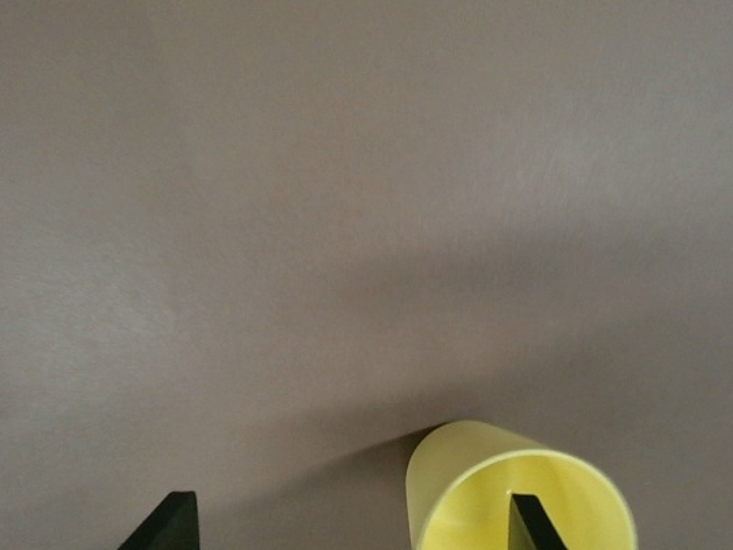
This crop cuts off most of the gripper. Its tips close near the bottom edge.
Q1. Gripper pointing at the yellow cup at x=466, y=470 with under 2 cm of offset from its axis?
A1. no

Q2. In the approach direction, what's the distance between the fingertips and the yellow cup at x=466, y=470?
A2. 8 mm

